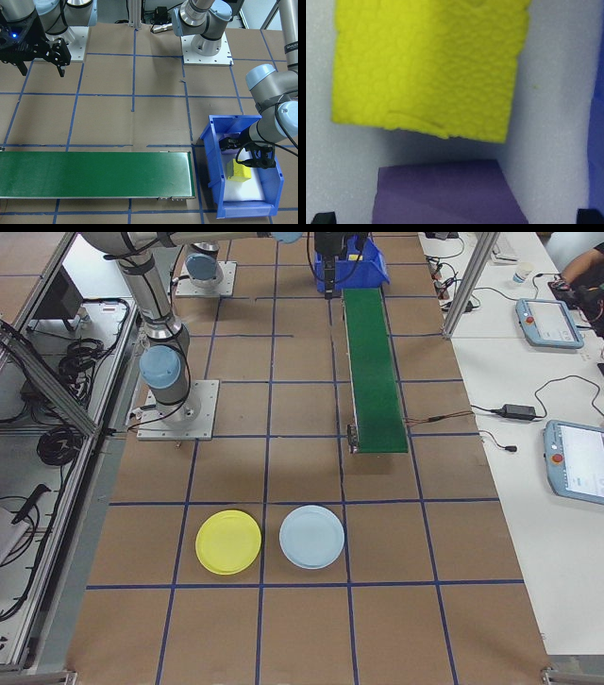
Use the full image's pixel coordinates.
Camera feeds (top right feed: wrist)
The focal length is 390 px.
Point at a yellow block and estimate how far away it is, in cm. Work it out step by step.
Pixel: (434, 45)
Edges: (335, 23), (522, 48)
Size in pixels = √((522 - 335)² + (48 - 23)²) = 189 px
Actual size ≈ 5.6 cm
Distance from the camera = focal length · actual size / size in pixels = 390 · 5.6 / 189 = 11.6 cm
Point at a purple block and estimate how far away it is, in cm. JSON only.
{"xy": [447, 211], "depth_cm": 15.2}
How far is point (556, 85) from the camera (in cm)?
18.7
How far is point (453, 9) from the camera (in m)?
0.12
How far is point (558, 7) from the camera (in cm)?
17.8
